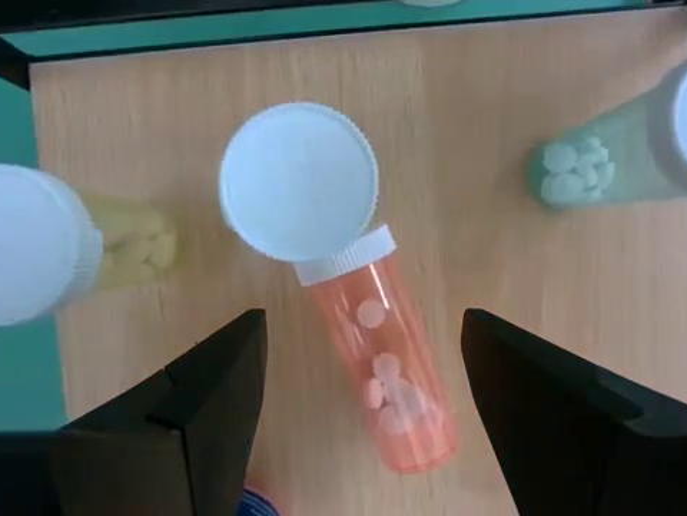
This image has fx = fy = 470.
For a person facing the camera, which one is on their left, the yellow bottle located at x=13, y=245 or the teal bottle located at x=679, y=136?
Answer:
the teal bottle
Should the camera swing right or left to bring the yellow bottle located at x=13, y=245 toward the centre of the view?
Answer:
left
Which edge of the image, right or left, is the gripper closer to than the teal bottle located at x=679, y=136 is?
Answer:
left
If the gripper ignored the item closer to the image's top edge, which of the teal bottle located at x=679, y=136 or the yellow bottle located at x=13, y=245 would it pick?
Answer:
the yellow bottle
